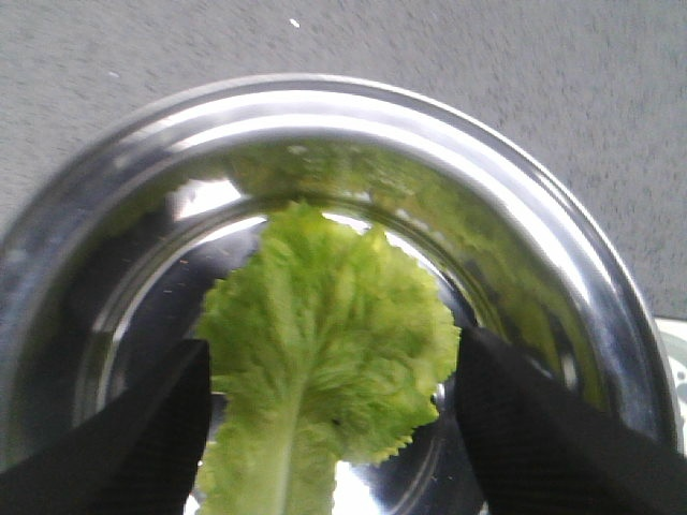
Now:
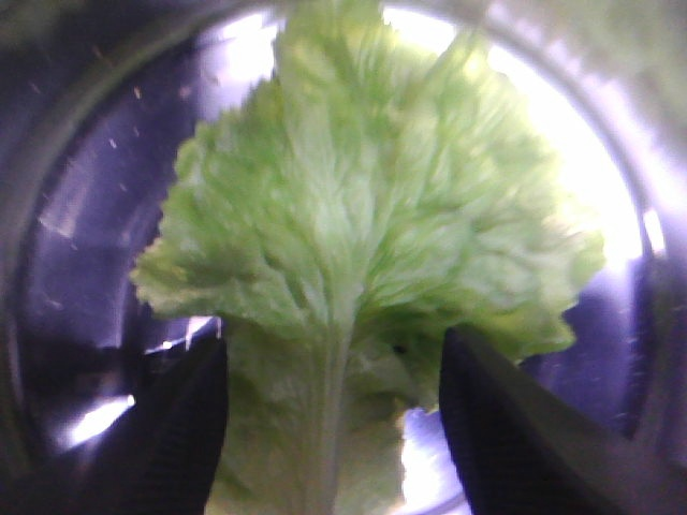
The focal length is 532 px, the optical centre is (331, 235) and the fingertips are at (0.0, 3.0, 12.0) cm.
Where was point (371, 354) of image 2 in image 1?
[313, 419]
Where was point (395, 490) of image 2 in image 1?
[327, 512]
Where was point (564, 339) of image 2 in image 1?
[432, 413]
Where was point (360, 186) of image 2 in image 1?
[307, 316]
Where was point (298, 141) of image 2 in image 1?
[272, 290]
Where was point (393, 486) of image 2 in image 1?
[325, 509]
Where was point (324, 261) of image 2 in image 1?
[285, 360]
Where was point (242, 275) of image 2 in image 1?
[237, 369]
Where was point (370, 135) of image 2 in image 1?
[314, 286]
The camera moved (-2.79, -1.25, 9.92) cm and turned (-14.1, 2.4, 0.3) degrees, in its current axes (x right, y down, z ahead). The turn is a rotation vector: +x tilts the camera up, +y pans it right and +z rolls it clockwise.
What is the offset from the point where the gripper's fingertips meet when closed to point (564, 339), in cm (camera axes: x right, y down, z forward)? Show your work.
Match in image 1: (432, 413)
Lens distortion: small
Without the rotation = (432, 413) rotated by (14.1, -2.4, -0.3) degrees = (405, 275)
Disparity in x = 405 - 564 = -159 px
Pixels from centre = 405 - 331 = 74 px
Depth = (focal length · move right - pixels from centre · move ahead) / disparity = (532 · (-2.79) - 74 · 9.92) / (-159) = (-1484.28 - 734.08) / (-159) = -2218.36 / (-159) = 14.0 cm
Right of the camera = (x - centre x) · depth / focal length = (564 - 331) · 14.0 / 532 = 6.1 cm
Down from the camera = (y - centre y) · depth / focal length = (339 - 235) · 14.0 / 532 = 2.7 cm
From the fingertips = (right, down, depth) - fingertips = (6.1, 2.7, 14.0) - (0.0, 3.0, 12.0) = (6.1, -0.3, 2.0) cm
If I closed now, would that point be between the fingertips? no
